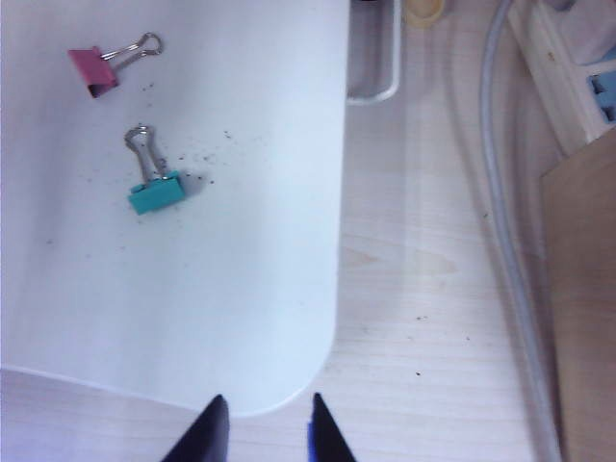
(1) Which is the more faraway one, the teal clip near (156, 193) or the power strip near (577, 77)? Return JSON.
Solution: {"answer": "power strip"}
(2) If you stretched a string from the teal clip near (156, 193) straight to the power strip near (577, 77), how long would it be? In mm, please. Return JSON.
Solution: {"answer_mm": 271}
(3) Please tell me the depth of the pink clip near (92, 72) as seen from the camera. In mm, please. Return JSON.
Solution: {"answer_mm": 240}
